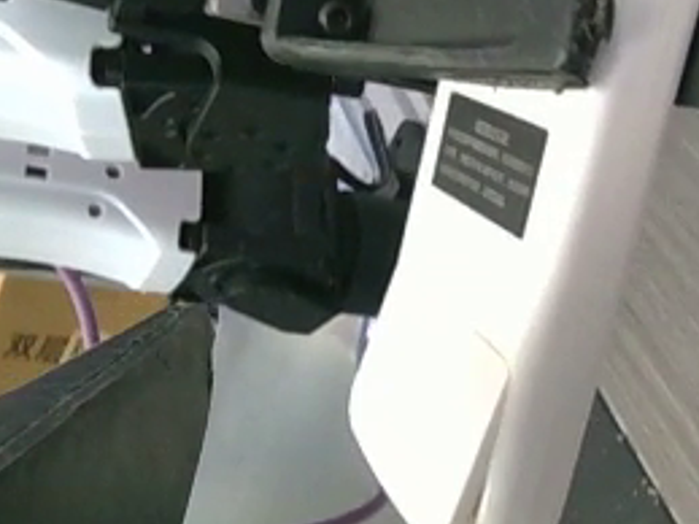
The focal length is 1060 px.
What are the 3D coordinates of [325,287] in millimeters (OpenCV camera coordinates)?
(-9, 11, 489)

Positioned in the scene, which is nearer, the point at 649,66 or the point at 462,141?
the point at 649,66

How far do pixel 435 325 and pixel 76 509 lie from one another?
0.258 feet

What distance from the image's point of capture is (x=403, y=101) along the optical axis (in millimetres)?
631

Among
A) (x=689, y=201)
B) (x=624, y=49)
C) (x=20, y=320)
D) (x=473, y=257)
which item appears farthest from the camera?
(x=20, y=320)

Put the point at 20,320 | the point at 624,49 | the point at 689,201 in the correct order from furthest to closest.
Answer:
1. the point at 20,320
2. the point at 689,201
3. the point at 624,49

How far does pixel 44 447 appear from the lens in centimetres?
10.2

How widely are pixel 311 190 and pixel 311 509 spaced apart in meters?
0.26

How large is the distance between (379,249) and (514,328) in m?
0.36

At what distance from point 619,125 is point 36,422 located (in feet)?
0.28

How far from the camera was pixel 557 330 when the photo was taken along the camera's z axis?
152 mm

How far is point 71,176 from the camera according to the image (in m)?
0.43

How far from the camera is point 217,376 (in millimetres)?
846

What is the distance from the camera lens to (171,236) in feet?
1.46

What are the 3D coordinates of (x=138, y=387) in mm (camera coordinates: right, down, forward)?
(-23, 14, 125)

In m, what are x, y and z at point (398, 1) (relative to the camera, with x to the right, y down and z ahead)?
(0.009, -0.045, 0.181)

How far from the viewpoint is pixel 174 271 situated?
45.7 centimetres

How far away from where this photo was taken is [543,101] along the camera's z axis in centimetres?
15.2

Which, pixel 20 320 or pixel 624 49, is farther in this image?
pixel 20 320

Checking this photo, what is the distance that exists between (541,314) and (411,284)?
0.125 ft

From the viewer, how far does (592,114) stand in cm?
14.3

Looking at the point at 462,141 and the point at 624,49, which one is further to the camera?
the point at 462,141
